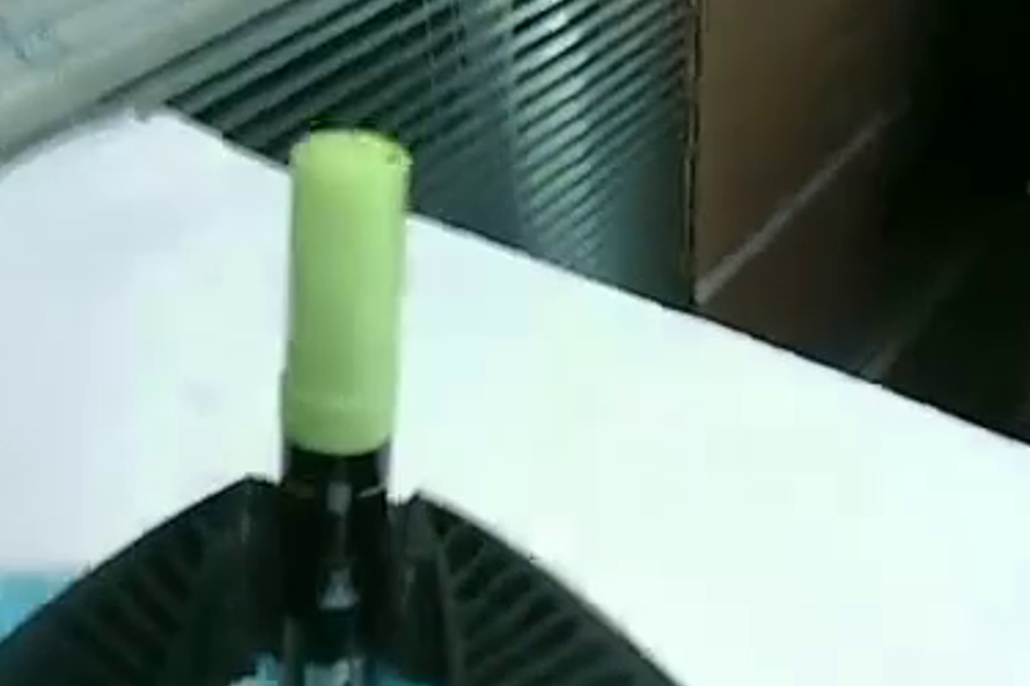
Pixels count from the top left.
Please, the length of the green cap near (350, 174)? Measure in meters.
0.033

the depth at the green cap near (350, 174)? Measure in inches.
4.8

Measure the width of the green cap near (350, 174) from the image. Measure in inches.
0.4

